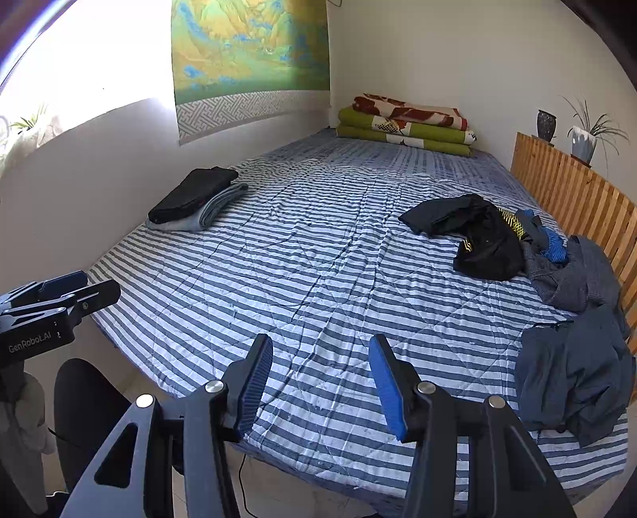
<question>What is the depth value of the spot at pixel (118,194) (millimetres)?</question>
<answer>approximately 550 mm</answer>
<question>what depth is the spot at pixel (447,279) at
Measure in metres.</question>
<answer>approximately 0.383 m</answer>
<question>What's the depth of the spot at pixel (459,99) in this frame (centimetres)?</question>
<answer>approximately 130.3 cm</answer>
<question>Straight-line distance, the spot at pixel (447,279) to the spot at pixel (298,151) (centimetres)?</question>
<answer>approximately 100.5 cm</answer>
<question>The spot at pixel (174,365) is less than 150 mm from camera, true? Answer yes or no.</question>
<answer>no</answer>
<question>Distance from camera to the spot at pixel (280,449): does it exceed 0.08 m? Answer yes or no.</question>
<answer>yes</answer>
